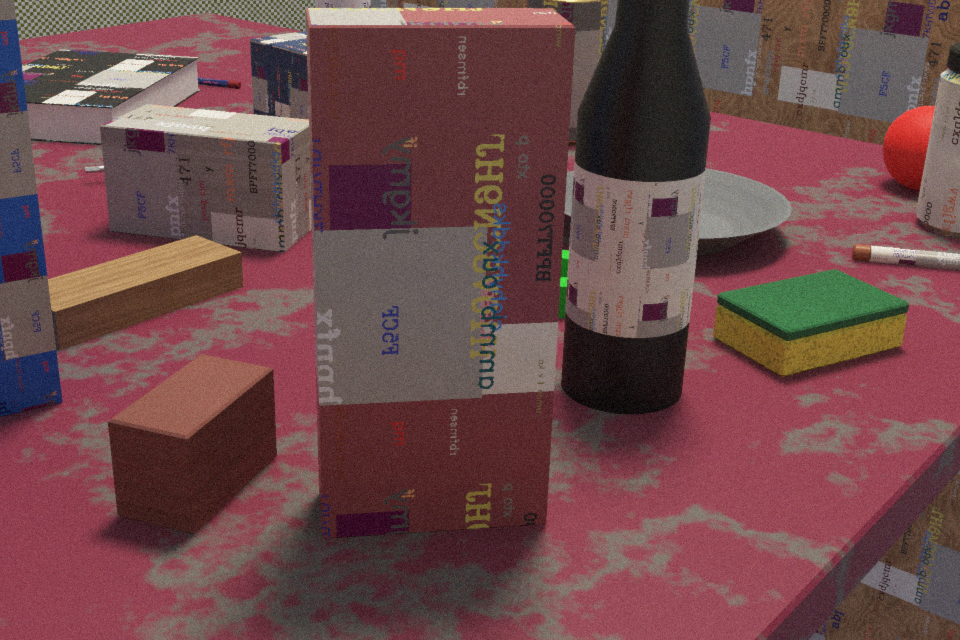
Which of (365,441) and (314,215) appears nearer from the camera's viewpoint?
(314,215)

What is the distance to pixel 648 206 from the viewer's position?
0.54 meters

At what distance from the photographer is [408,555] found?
472mm

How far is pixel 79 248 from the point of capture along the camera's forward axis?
0.77 m

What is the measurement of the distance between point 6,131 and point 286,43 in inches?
20.47

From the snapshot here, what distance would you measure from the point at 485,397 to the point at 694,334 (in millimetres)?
237

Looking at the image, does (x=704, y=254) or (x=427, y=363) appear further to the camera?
(x=704, y=254)

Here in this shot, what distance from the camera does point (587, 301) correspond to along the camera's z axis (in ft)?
1.87

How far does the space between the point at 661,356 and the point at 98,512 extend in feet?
0.85

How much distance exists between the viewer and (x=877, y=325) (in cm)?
64.5

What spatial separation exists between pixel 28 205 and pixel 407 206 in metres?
0.20

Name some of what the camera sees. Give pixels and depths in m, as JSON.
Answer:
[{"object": "book", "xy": [100, 90], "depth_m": 1.017}, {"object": "box", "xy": [436, 262], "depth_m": 0.441}]

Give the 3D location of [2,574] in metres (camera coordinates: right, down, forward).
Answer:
(-0.176, 0.094, 0.453)

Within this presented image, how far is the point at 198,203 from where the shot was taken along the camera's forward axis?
0.77 m

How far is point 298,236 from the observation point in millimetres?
788

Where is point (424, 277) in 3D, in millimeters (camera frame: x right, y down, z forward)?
(-20, -15, 442)

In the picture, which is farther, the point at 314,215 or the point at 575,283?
the point at 575,283

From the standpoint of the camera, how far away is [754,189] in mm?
851
